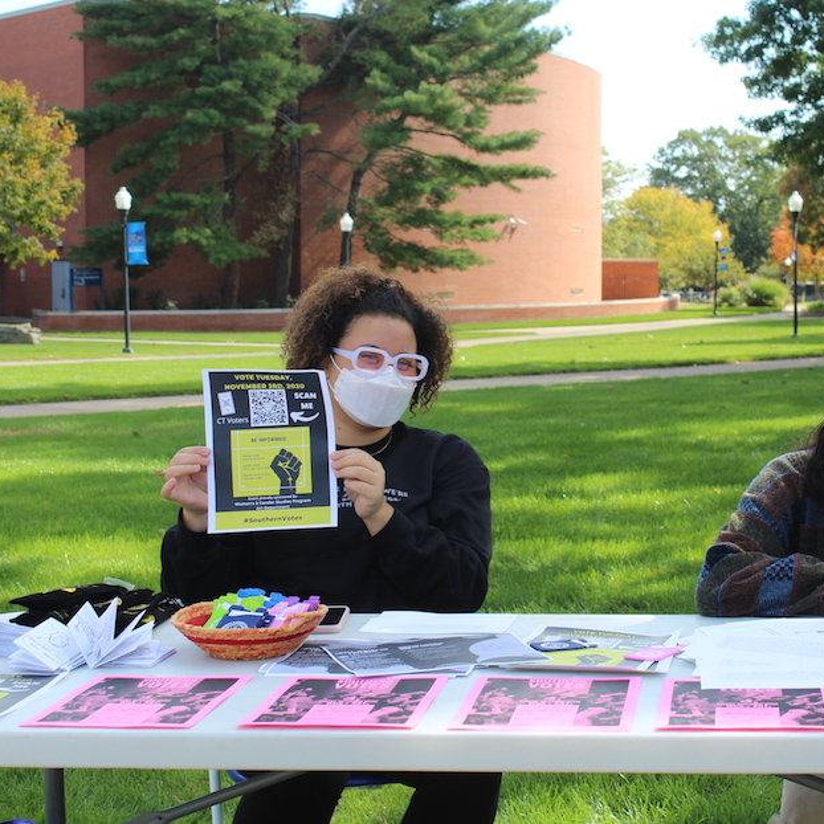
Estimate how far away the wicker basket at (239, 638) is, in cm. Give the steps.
Opposite edges: (170, 619), (321, 622)
Real size ≈ 28.8 cm
Size in pixels = sqrt((321 - 170)^2 + (622 - 619)^2) = 151 px
Focal length ≈ 1140 px
Distance = focal length * real size / size in pixels = 1140 * 28.8 / 151 = 217.4 cm
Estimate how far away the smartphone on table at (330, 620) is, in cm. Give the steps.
Opposite edges: (311, 632), (349, 606)
Real size ≈ 10.0 cm
Size in pixels = sqrt((349 - 311)^2 + (632 - 606)^2) = 46 px
Distance = focal length * real size / size in pixels = 1140 * 10.0 / 46 = 247.8 cm
